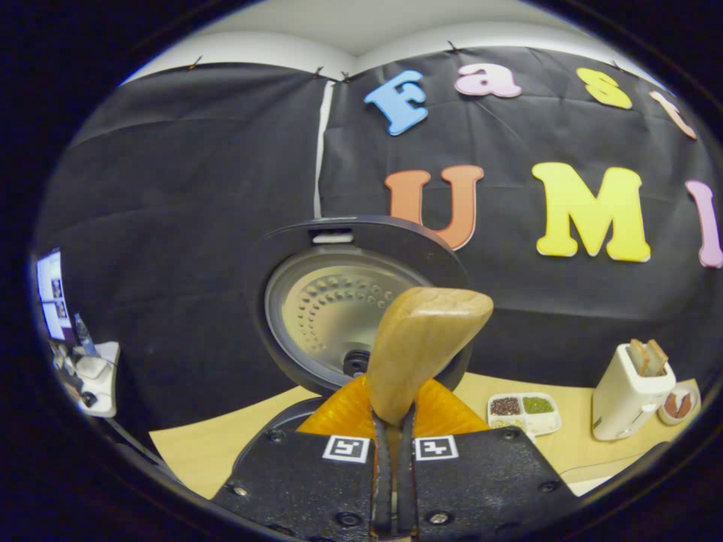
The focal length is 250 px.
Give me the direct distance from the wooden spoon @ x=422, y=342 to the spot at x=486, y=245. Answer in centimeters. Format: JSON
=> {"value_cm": 62.3}
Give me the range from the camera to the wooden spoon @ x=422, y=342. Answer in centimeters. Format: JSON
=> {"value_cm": 8.3}
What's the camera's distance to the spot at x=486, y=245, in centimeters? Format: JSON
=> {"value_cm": 60.6}
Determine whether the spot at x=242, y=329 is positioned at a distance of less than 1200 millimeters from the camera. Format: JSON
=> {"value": true}
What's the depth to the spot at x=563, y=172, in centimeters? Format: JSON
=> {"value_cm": 45.2}
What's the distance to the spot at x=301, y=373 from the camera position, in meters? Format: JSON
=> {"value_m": 0.252}
